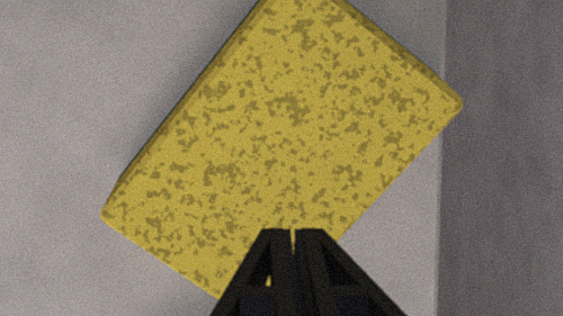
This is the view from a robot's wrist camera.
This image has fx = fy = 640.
Is point (400, 135) left or right of the robot hand?

right

Sideways, where's point (228, 238) compared to the fingertips? In inches, please. Digits only. Use signs: + is right.

-0.6

How far does the TCP still need to travel forward to reach the level of the sponge at (279, 133)? In inches, please. Digits only.

3.0

Depth estimate for point (400, 135), please. In inches, please. Digits only.

8.3

Along the approach direction, how far is point (228, 238) past the fingertips? In inches, please. Digits only.

3.0

